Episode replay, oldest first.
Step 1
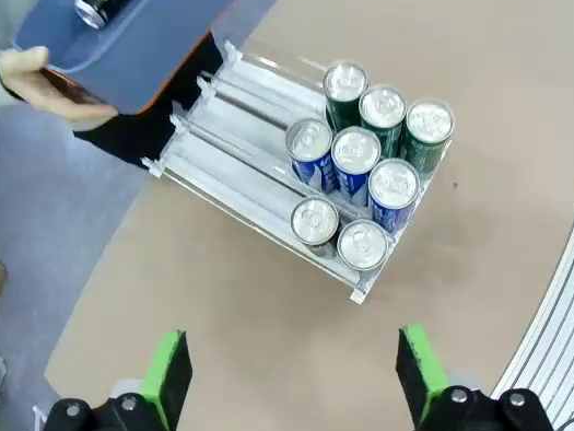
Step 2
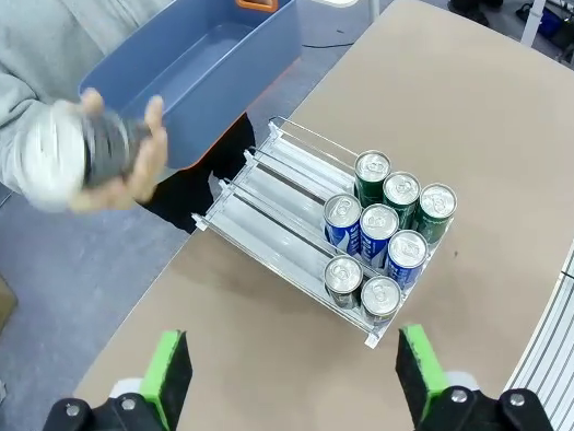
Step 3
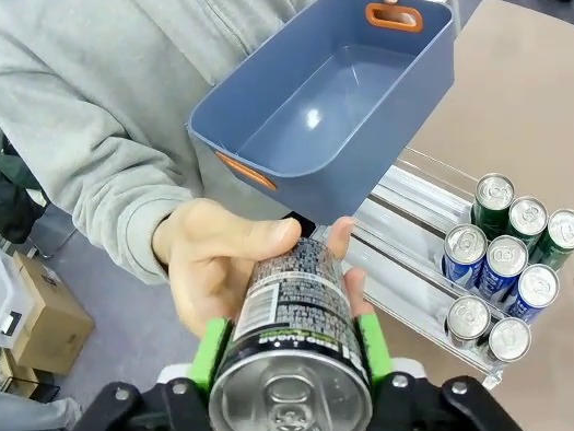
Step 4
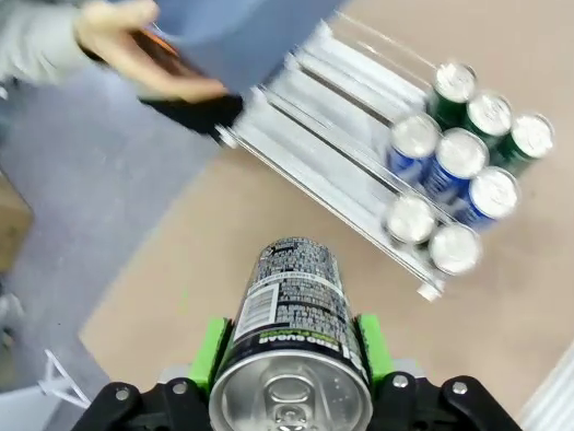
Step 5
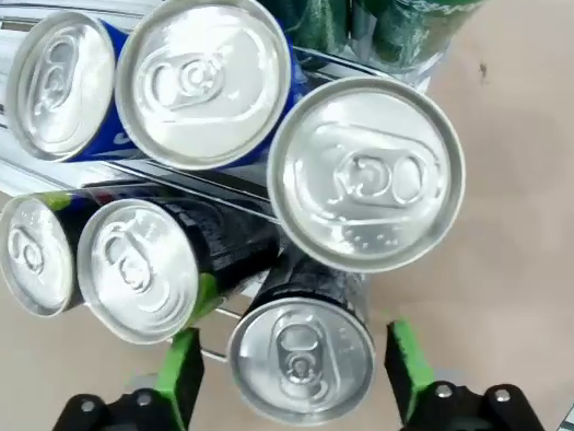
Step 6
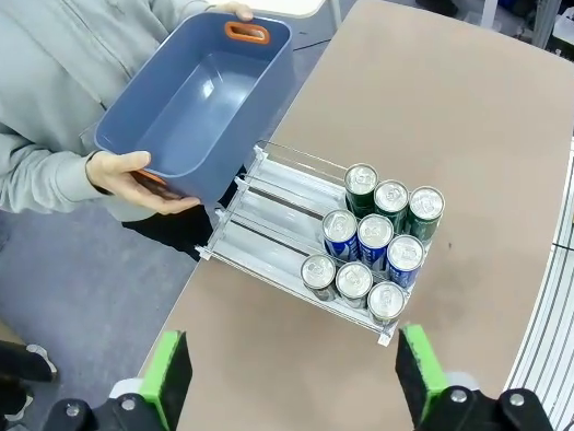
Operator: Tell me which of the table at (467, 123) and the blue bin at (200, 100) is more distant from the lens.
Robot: table
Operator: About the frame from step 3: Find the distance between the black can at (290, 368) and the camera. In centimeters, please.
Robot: 10.8
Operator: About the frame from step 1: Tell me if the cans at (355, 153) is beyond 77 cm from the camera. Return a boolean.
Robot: False
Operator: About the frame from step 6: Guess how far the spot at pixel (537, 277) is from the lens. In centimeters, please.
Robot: 59.3
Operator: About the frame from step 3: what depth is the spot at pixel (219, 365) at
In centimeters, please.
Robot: 11.7
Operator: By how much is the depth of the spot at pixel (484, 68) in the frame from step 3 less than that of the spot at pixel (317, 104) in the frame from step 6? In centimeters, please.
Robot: 12.9
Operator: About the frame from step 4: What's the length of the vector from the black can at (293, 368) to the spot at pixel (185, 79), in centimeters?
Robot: 29.7
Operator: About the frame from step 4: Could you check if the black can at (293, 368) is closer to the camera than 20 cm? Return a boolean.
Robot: True
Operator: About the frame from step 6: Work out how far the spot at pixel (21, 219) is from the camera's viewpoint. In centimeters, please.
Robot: 207.9
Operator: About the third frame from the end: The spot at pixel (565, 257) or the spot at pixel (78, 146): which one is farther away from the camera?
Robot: spot at pixel (78, 146)
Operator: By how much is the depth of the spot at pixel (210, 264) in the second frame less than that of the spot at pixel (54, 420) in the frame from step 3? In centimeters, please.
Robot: 83.4
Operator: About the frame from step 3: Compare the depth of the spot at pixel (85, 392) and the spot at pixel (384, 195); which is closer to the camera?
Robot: spot at pixel (384, 195)
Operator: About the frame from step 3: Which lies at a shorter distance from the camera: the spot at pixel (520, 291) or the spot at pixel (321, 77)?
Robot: spot at pixel (520, 291)
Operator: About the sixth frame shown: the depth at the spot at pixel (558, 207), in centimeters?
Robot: 62.6
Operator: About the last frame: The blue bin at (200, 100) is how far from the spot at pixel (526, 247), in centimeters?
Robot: 61.8
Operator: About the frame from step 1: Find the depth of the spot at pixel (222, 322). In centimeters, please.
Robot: 53.3
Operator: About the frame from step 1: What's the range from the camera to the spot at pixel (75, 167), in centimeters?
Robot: 174.0
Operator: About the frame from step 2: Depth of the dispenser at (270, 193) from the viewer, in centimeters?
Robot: 71.0
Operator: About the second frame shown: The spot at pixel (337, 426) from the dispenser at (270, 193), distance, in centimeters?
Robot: 41.3
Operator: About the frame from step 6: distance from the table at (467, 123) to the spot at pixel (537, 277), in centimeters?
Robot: 33.6
